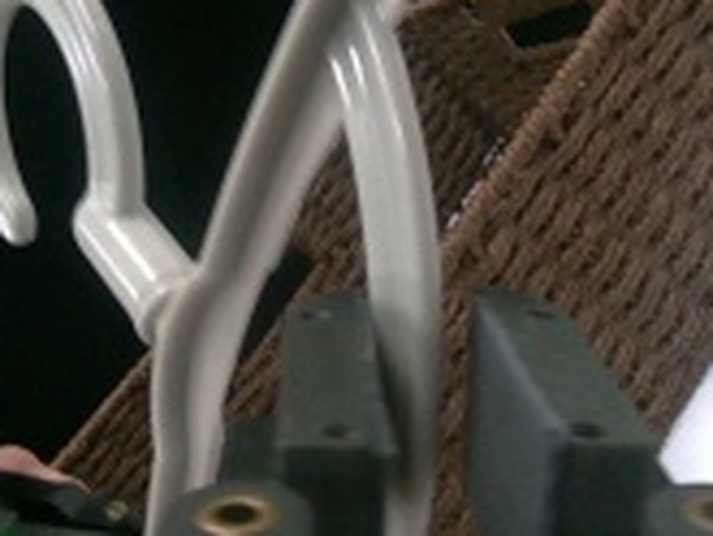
At what distance from the camera does the spot at pixel (360, 97) appear?
Options: 57 millimeters | 99 millimeters
99 millimeters
I want the one farther from the camera, the spot at pixel (92, 343) or the spot at pixel (684, 473).
Options: the spot at pixel (92, 343) | the spot at pixel (684, 473)
the spot at pixel (92, 343)
What is the distance between the camera and the spot at pixel (41, 494)?
Options: 238 millimeters | 845 millimeters | 448 millimeters
238 millimeters
Give an estimate of the distance between the spot at pixel (620, 153) and the spot at pixel (352, 425).
Options: 285 millimeters | 414 millimeters
285 millimeters
Which object lies further away from the lens, the spot at pixel (620, 153) or the spot at pixel (352, 425)?
Options: the spot at pixel (620, 153) | the spot at pixel (352, 425)
the spot at pixel (620, 153)
So how far away from us is the spot at pixel (321, 464) in this picture?
Options: 48 millimeters | 76 millimeters | 30 millimeters
76 millimeters
